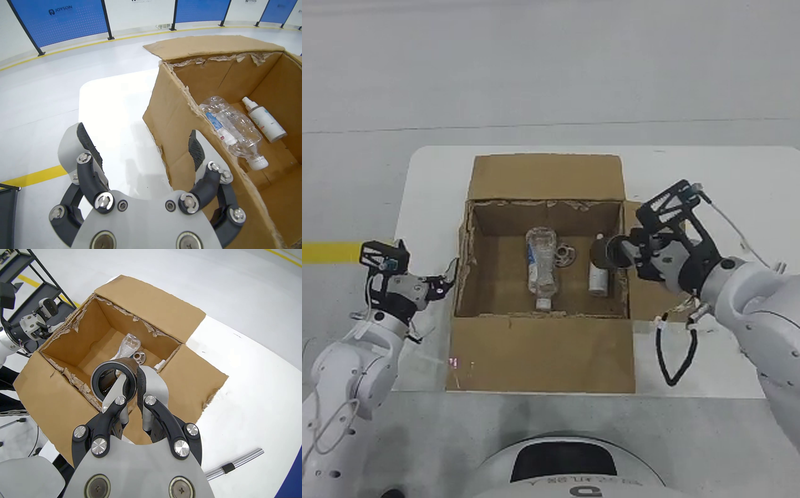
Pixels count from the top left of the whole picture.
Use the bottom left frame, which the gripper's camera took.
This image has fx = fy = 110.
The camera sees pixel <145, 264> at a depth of 144.1 centimeters.
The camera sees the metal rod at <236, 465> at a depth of 29.3 centimeters.
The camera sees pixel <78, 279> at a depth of 154.0 centimeters.
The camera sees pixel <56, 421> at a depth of 24.4 centimeters.
